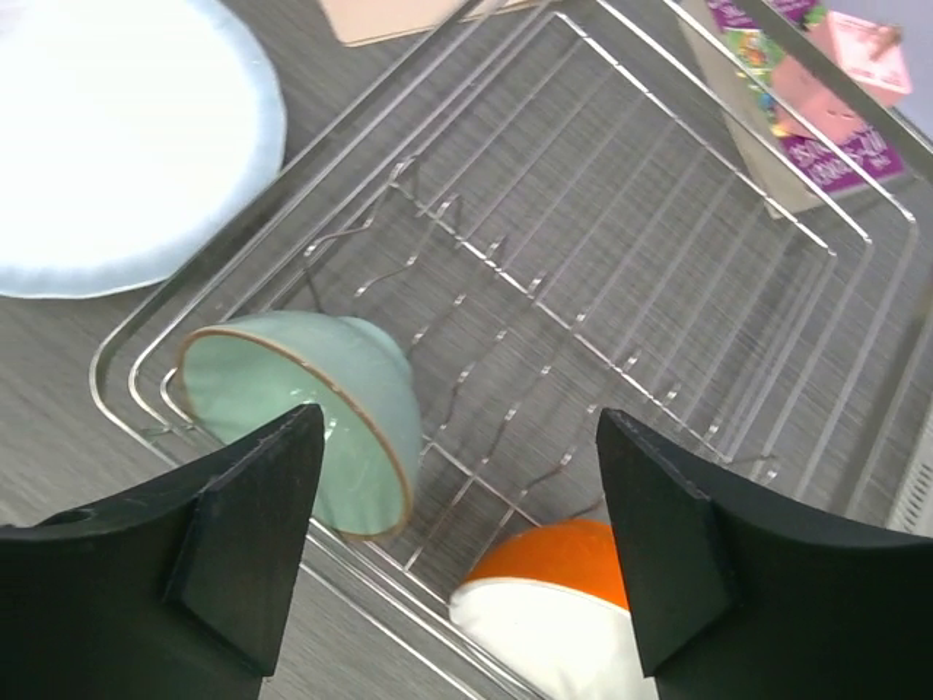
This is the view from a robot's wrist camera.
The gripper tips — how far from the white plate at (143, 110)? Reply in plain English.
Straight-line range from the fingertips to the white plate at (143, 110): 30.2cm.

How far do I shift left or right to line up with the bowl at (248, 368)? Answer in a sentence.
With respect to the gripper tips, the lateral displacement of the bowl at (248, 368) is 9.1cm left.

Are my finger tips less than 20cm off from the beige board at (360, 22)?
no

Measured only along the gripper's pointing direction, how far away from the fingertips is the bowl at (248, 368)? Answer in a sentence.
The gripper's remaining advance to be level with the bowl at (248, 368) is 6.7cm.

